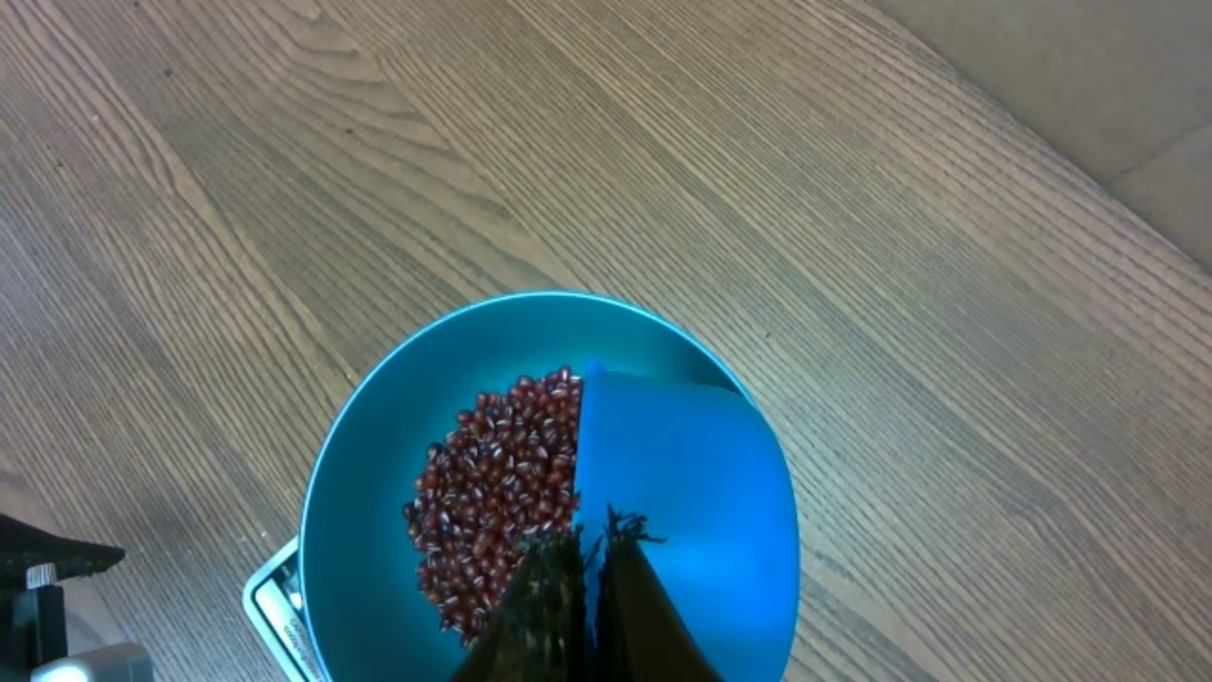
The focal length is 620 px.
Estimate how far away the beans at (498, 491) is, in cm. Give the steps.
Actual size ≈ 5.8 cm
Opposite edges: (436, 443), (543, 527)
Apparent size = √((543 − 436)² + (527 − 443)²) = 136 px
Distance = focal length × actual size / apparent size = 620 × 5.8 / 136 = 26.4 cm
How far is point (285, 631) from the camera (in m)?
0.280
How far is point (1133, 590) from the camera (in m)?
0.288
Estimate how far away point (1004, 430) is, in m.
0.307
